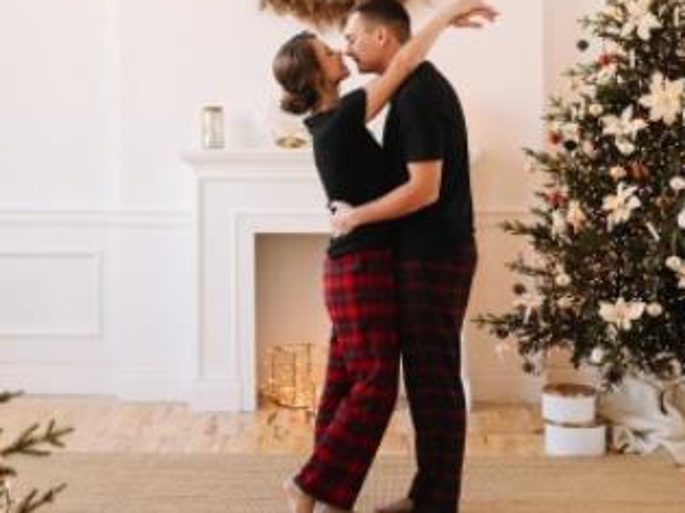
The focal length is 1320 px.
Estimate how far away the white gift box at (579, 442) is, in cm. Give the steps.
Endpoints: (542, 440), (607, 440)
Physical size ~ 23.1 cm
Size in the image = 607 - 542 = 65 px
Distance from the camera = focal length * physical size / size in the image = 1320 * 23.1 / 65 = 469.1 cm
